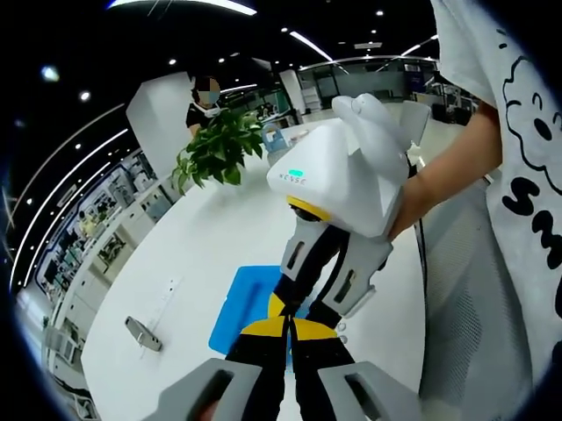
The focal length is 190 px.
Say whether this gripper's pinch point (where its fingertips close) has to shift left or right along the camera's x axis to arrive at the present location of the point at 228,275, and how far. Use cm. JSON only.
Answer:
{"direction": "left", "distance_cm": 14.5}

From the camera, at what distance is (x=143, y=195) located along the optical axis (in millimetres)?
2113

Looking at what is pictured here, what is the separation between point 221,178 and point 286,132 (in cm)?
91.3

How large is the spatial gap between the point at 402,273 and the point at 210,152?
0.601 m

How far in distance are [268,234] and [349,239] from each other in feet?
1.165

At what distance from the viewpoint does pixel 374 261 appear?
0.117 meters

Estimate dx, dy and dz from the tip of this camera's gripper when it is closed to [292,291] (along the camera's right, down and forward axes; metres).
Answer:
(-0.001, -0.001, 0.037)

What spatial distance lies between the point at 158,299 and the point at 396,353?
0.581 metres

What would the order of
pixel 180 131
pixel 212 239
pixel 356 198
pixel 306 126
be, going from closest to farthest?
1. pixel 356 198
2. pixel 212 239
3. pixel 306 126
4. pixel 180 131

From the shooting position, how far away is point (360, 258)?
12.2cm

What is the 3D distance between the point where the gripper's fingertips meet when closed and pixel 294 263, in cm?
4.7

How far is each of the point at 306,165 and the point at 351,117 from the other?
3.7cm

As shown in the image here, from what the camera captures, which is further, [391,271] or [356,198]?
[391,271]

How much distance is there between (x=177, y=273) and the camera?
466 millimetres

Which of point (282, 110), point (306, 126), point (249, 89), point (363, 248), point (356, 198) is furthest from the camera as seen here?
point (249, 89)

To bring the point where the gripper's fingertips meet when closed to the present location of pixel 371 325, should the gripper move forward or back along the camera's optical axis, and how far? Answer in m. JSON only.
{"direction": "forward", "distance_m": 0.115}

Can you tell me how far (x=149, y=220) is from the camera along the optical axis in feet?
6.484

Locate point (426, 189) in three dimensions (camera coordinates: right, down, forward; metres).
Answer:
(0.121, -0.031, 0.128)

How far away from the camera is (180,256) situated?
52.7cm

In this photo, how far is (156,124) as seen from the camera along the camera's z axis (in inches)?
76.98

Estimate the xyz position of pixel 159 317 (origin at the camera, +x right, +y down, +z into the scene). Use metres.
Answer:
(-0.349, 0.247, 0.356)

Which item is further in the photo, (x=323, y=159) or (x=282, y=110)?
(x=282, y=110)

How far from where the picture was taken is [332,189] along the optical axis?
0.081m

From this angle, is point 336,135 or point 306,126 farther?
point 306,126

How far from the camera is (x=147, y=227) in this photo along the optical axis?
193.3cm

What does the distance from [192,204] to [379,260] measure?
35.47 inches

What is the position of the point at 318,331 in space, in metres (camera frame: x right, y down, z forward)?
(0.016, 0.058, 0.087)
